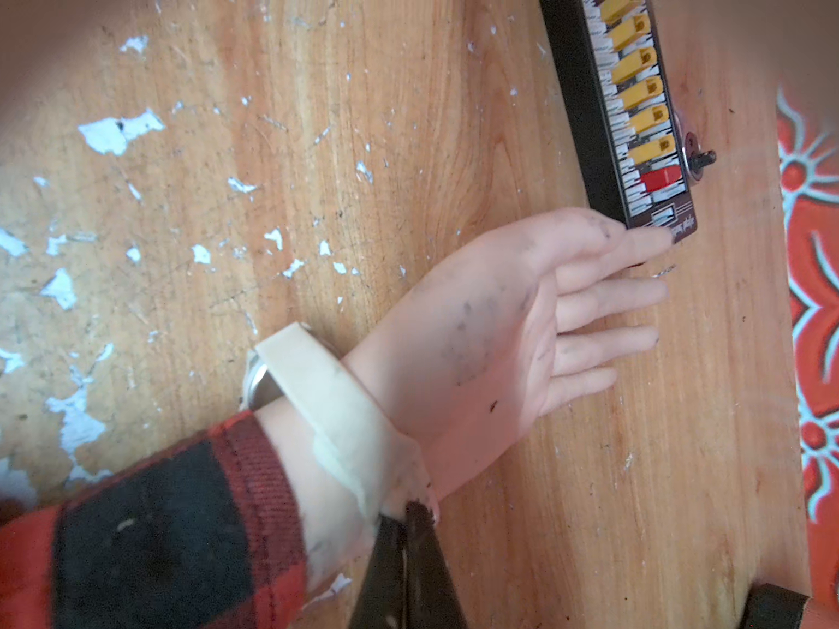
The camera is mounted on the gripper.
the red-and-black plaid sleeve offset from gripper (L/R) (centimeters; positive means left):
+5.1
